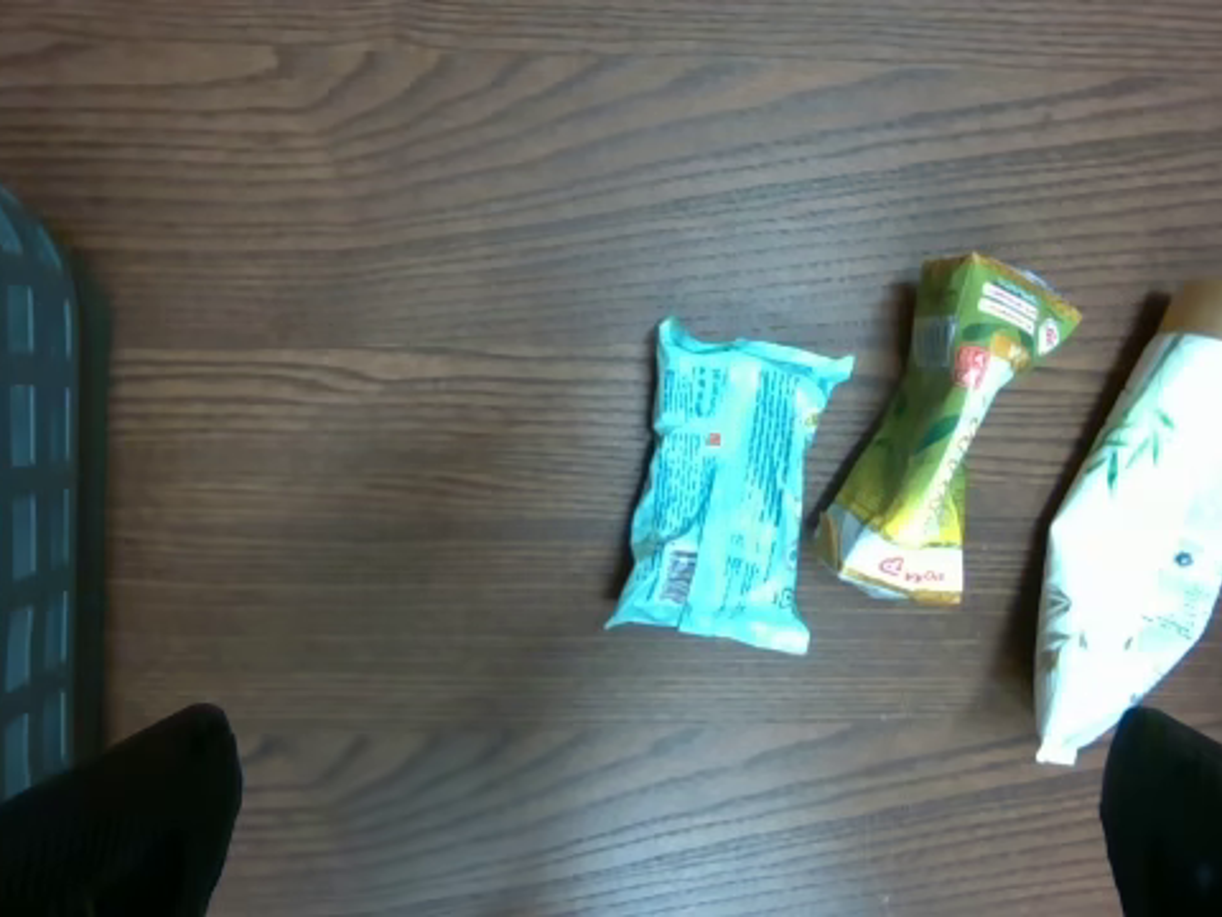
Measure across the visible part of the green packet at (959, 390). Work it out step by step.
Actual size: about 12.9 cm
Edges: (874, 591), (1012, 268)
Apparent size = sqrt((1012 - 874)^2 + (591 - 268)^2) = 351 px
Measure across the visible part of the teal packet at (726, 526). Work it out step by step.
Actual size: about 12.1 cm
Edges: (707, 635), (759, 341)
Apparent size = sqrt((759 - 707)^2 + (635 - 341)^2) = 299 px
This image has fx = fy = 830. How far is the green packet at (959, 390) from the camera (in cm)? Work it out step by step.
Depth = focal length * actual size / apparent size = 830 * 12.9 / 351 = 30.5 cm
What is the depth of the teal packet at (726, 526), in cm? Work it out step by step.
Depth = focal length * actual size / apparent size = 830 * 12.1 / 299 = 33.6 cm
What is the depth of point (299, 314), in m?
0.342
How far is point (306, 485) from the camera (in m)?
0.345
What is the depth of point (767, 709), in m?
0.363
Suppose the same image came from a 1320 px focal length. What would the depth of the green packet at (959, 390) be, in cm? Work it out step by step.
Depth = focal length * actual size / apparent size = 1320 * 12.9 / 351 = 48.5 cm
